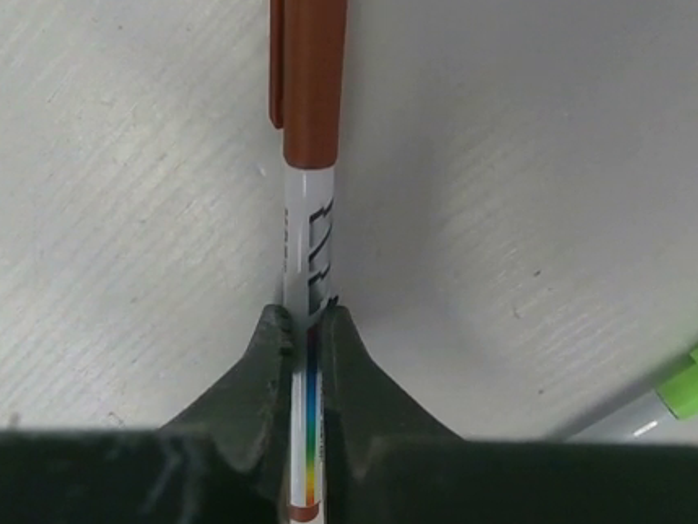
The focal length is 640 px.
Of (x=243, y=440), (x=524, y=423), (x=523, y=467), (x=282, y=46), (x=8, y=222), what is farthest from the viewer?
(x=524, y=423)

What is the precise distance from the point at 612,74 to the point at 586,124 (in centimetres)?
1.1

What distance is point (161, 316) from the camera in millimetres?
153

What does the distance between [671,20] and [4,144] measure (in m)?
0.138

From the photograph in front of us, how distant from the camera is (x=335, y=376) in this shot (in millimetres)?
99

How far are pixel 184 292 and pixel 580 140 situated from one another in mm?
94

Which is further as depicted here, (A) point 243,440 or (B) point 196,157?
(B) point 196,157

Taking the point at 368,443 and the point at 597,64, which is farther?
the point at 597,64

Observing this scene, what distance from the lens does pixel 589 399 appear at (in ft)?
0.524

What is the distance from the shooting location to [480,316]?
150mm

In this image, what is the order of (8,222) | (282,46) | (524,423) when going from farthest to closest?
(524,423) > (8,222) > (282,46)

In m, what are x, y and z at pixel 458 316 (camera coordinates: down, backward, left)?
(0.013, -0.150, -0.025)

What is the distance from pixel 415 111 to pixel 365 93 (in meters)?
0.011

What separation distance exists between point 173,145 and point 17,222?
44 mm

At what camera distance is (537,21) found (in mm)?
120

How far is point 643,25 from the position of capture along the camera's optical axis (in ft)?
0.394

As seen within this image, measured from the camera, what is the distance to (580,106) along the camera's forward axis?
0.127 meters

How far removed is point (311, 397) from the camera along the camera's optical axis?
0.453ft

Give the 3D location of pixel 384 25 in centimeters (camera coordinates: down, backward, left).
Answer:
(-4.6, -12.1, -0.7)

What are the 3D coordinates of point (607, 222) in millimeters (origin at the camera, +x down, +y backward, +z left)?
(-9, -138, -55)

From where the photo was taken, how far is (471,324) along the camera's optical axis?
5.94 inches

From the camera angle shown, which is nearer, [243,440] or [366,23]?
[243,440]

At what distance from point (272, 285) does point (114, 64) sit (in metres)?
0.059
